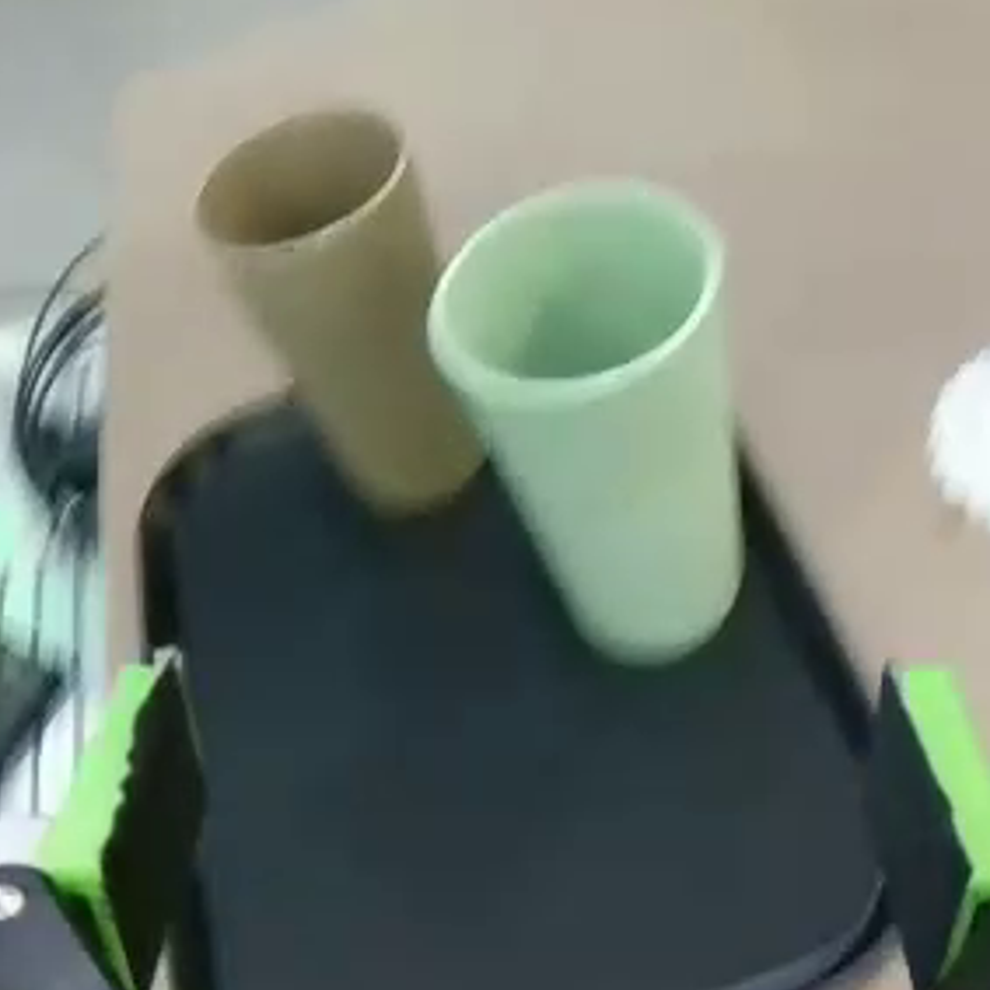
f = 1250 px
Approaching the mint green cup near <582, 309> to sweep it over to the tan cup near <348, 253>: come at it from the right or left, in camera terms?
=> Right.
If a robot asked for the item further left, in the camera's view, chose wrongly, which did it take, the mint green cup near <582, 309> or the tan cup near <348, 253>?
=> The mint green cup.
